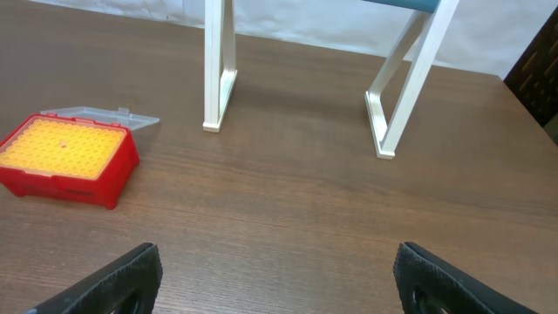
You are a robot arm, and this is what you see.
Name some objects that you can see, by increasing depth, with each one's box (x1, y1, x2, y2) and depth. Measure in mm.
- red pipette tip box: [0, 113, 139, 209]; 320 mm
- white stand: [365, 0, 459, 160]; 351 mm
- white stand: [203, 0, 237, 133]; 539 mm

